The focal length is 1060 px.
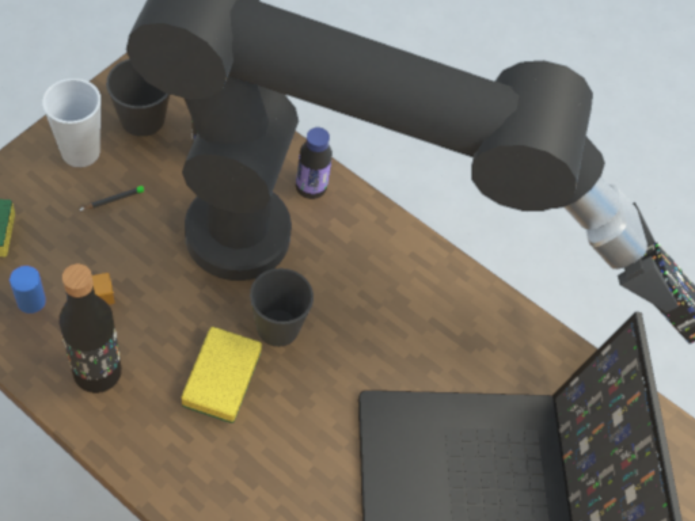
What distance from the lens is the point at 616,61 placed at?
274.7 centimetres

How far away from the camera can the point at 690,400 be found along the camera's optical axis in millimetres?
2273

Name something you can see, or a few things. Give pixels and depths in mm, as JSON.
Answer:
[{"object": "cup", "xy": [75, 106], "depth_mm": 1406}, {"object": "sponge", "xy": [221, 375], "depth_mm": 1268}, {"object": "bottle", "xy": [314, 164], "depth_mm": 1379}]

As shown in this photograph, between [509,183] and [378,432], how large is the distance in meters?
0.352

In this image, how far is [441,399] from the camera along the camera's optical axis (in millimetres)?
1301

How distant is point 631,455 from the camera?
3.660 feet

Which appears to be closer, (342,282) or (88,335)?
(88,335)

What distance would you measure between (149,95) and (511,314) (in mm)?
582

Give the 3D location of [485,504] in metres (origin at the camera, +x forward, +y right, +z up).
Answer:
(1.239, 0.158, -0.280)

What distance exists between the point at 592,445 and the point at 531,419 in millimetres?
111

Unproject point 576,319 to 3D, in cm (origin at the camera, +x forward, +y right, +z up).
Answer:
(234.4, 49.1, -12.8)

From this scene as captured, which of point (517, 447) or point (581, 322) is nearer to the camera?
point (517, 447)

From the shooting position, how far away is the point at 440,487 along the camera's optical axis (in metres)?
1.243

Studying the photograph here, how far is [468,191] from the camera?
2489 mm

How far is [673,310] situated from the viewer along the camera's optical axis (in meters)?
1.218

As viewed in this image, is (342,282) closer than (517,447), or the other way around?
(517,447)

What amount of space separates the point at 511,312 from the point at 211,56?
56.4cm

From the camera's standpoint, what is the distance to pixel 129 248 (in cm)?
137.4
